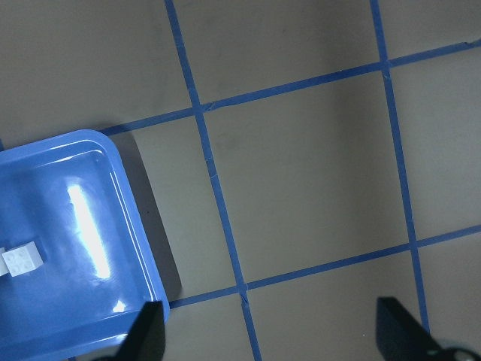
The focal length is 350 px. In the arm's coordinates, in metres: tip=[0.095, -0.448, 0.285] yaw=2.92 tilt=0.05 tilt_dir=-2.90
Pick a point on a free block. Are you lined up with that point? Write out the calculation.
Free block: pixel (21, 259)
Spot straight below the gripper: (242, 205)
Error right in the image: about -0.271 m
Error up in the image: about -0.056 m
Image right, in the arm's axes = (cos(yaw), sin(yaw)) = (cos(2.92), sin(2.92)) = (-0.976, 0.220)
Image up, in the arm's axes = (-sin(yaw), cos(yaw)) = (-0.220, -0.976)
Move = error right * image right + error up * image up = -0.271 * (-0.976, 0.220) + (-0.056) * (-0.220, -0.976) = (0.277, -0.005) m
Goal = tip + move = (0.095, -0.448) + (0.277, -0.005) = (0.372, -0.453) m
Length of the move = sqrt(0.277^2 + (-0.005)^2) = 0.277 m
Lined up (within 0.02 m)? 0.277 >= 0.02, so no
